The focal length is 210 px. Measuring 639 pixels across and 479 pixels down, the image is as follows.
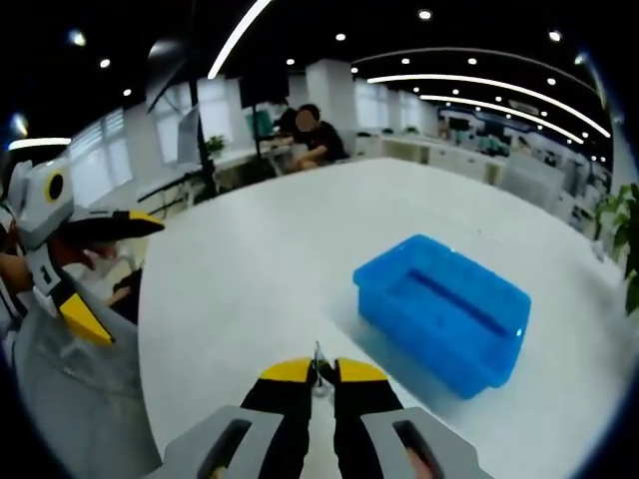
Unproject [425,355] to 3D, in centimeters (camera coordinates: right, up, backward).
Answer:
(8.9, -8.8, -15.3)

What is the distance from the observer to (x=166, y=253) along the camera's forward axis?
360 millimetres

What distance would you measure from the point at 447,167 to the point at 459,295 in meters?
2.37

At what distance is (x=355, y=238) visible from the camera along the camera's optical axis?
0.35 metres

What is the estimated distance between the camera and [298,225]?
16.07 inches

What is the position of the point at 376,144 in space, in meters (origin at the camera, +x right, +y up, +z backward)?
(0.728, 1.485, -2.516)

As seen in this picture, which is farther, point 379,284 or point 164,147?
point 164,147

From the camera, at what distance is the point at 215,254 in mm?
342

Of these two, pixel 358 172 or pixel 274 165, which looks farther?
pixel 274 165

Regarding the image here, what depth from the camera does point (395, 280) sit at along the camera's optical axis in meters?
0.25

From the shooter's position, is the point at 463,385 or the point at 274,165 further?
the point at 274,165

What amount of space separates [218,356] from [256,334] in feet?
0.16

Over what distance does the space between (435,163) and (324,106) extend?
6.438ft

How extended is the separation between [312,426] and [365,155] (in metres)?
3.05

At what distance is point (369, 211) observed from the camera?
44.5cm

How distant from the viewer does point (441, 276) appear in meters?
0.23

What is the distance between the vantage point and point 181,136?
658 mm

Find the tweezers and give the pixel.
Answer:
(319, 361)
